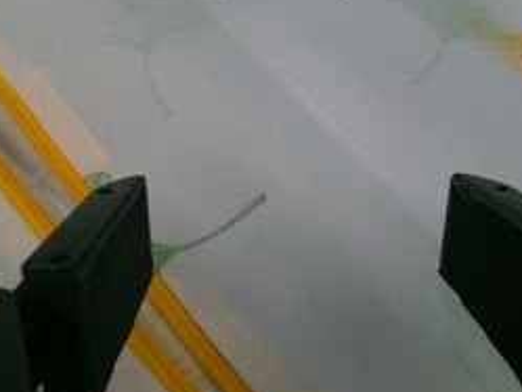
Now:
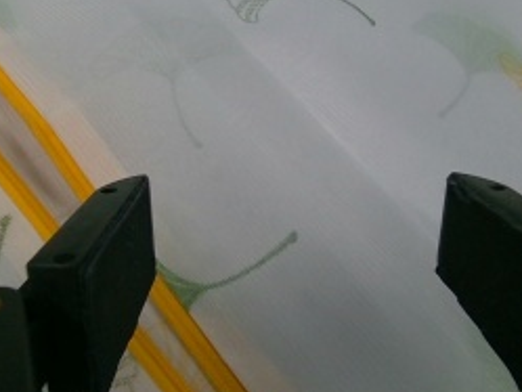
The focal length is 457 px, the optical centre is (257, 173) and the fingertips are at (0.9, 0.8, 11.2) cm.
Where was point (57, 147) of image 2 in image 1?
[26, 116]
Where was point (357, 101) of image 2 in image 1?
[330, 69]
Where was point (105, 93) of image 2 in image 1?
[76, 65]
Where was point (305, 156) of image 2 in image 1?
[277, 123]
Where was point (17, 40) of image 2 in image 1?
out of view
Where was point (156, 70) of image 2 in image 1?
[128, 43]
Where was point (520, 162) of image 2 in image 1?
[496, 125]
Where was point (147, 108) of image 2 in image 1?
[118, 79]
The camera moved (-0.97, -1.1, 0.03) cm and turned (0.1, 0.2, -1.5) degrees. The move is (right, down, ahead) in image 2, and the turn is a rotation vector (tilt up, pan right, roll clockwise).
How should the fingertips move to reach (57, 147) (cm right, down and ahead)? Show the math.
Same point in image 1: (26, 116)
Lens distortion: small
Corrected for the turn = (26, 116) rotated by (-0.1, -0.2, 1.5) degrees = (26, 111)
Shift in y = 111 - 147 = -36 px
Pixels from centre = 111 - 173 = -62 px
Depth = (focal length * move down - pixels from centre * move ahead) / shift = (457 * (-1.1) - (-62) * 0.03) / (-36) = (-502.7 - (-1.86)) / (-36) = -500.84 / (-36) = 13.9 cm
Right of the camera = (x - centre x) * depth / focal length = (57 - 257) * 13.9 / 457 = -6.1 cm
Down from the camera = (y - centre y) * depth / focal length = (147 - 173) * 13.9 / 457 = -0.8 cm
Offset = (right, down, depth) - fingertips = (-6.1, -0.8, 13.9) - (0.9, 0.8, 11.2) = (-7.0, -1.6, 2.7) cm
Would closing now pinch that exact spot? no
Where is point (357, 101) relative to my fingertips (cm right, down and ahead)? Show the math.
Same point in image 1: (330, 69)
Lens distortion: small
Corrected for the turn = (330, 69) rotated by (-0.1, -0.2, 1.5) degrees = (331, 72)
Shift in y = 72 - 101 = -29 px
Pixels from centre = 72 - 173 = -101 px
Depth = (focal length * move down - pixels from centre * move ahead) / shift = (457 * (-1.1) - (-101) * 0.03) / (-29) = (-502.7 - (-3.03)) / (-29) = -499.67 / (-29) = 17.2 cm
Right of the camera = (x - centre x) * depth / focal length = (357 - 257) * 17.2 / 457 = 3.8 cm
Down from the camera = (y - centre y) * depth / focal length = (101 - 173) * 17.2 / 457 = -2.7 cm
Offset = (right, down, depth) - fingertips = (3.8, -2.7, 17.2) - (0.9, 0.8, 11.2) = (2.9, -3.5, 6.0) cm
Would closing now pinch that exact spot? no
